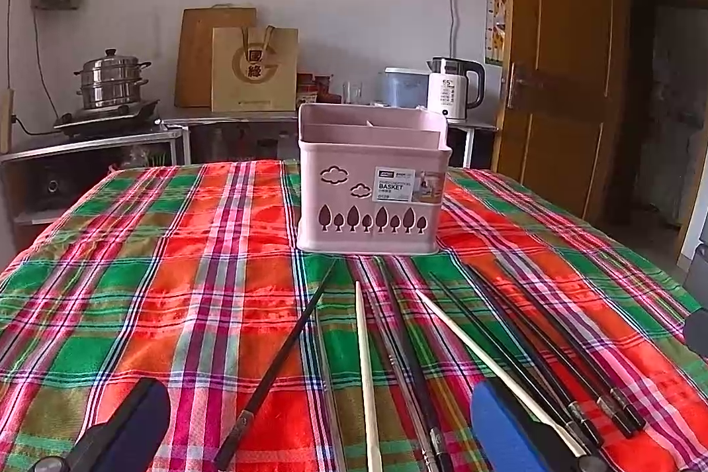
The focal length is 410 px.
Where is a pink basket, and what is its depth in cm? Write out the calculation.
Position in the image: (372, 164)
Opposite edges: (301, 178), (443, 182)
Apparent span = sqrt((443 - 301)^2 + (182 - 178)^2) = 142 px
Real span: about 13.7 cm
Distance = focal length * real span / apparent span = 410 * 13.7 / 142 = 39.6 cm
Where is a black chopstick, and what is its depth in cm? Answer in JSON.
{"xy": [221, 460], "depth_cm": 18.5}
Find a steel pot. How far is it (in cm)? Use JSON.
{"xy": [112, 81], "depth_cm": 120.0}
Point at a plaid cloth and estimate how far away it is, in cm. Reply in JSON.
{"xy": [178, 278], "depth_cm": 34.1}
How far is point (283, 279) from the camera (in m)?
0.352
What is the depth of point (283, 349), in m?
0.265
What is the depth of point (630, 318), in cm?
30.1
